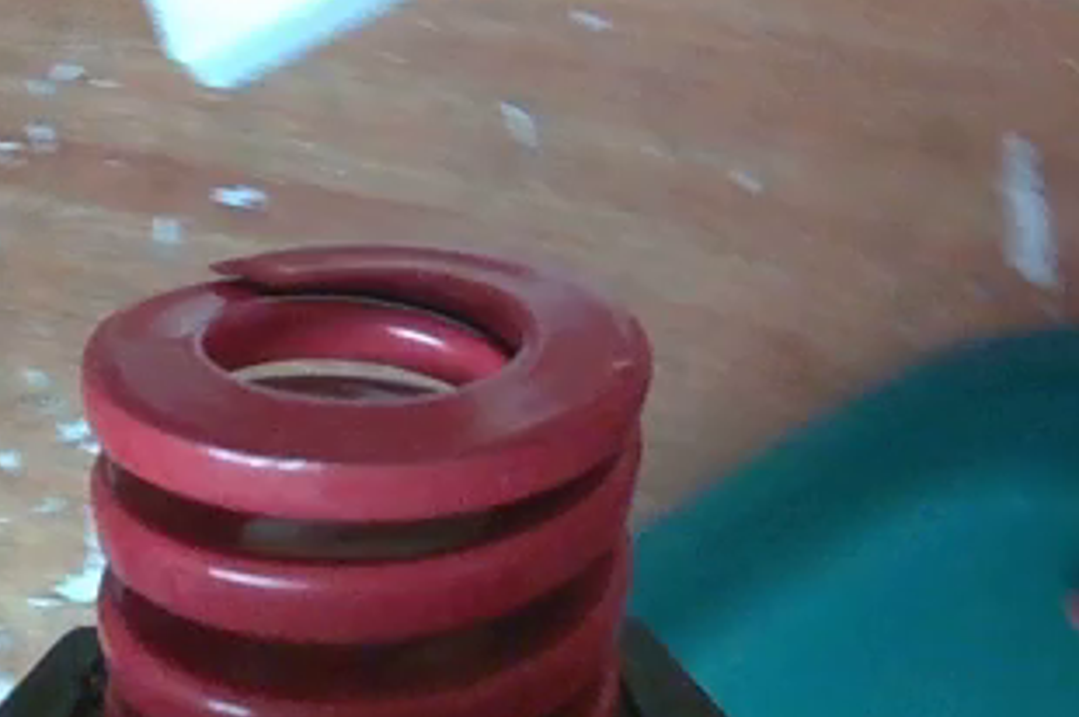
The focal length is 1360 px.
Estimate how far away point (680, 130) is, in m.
0.268
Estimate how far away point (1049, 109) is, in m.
0.247
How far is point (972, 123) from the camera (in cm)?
25.1
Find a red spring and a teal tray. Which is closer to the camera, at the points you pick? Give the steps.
Red spring: at (367, 471), depth ≈ 5.8 cm
Teal tray: at (861, 589), depth ≈ 23.2 cm
Compare the depths: 5.8 < 23.2
Closer to the camera: red spring
